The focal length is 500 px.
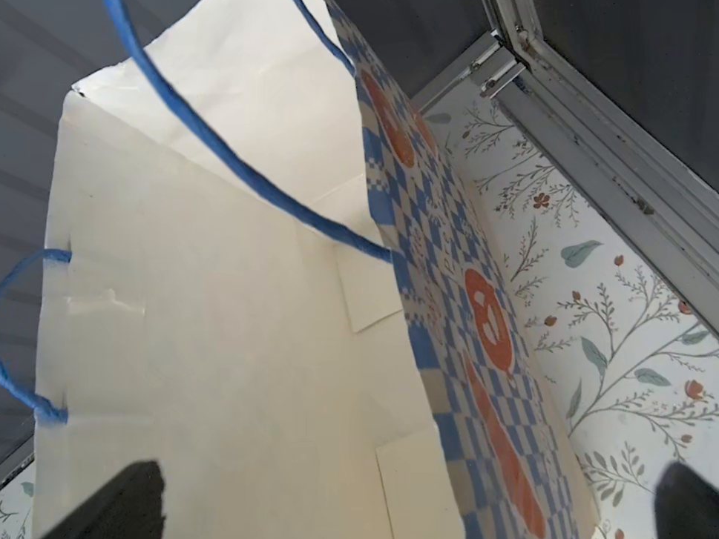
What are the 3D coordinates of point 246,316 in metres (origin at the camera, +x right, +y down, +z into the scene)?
(-0.074, 0.027, 0.350)

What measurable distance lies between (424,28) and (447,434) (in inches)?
17.29

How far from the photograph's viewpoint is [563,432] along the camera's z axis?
0.359 metres

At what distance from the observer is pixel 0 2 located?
1.075 feet

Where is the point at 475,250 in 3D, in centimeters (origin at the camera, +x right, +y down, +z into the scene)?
(6.6, -1.1, 27.5)

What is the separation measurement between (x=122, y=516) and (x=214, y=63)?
0.249m

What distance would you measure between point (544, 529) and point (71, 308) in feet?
0.737

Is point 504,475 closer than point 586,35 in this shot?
Yes

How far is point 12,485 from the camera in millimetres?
657

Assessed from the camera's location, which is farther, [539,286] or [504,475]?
[539,286]

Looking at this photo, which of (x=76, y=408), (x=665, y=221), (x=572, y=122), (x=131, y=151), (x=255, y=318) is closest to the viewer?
(x=76, y=408)

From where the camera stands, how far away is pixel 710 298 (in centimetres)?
34.9

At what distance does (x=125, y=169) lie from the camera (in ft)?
1.004

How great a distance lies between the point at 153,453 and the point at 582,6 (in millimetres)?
408

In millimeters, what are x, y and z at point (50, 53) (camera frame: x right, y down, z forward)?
(-218, -147, 363)

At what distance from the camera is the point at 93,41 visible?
36.9 centimetres

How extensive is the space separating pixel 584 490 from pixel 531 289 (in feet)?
0.462

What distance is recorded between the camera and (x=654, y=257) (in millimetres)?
371

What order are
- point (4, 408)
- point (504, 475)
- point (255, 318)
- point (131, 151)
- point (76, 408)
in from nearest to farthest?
point (504, 475) → point (76, 408) → point (131, 151) → point (255, 318) → point (4, 408)

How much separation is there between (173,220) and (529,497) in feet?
0.813

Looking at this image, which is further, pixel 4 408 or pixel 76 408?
pixel 4 408

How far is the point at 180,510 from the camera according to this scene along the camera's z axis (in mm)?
252

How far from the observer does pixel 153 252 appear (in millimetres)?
301
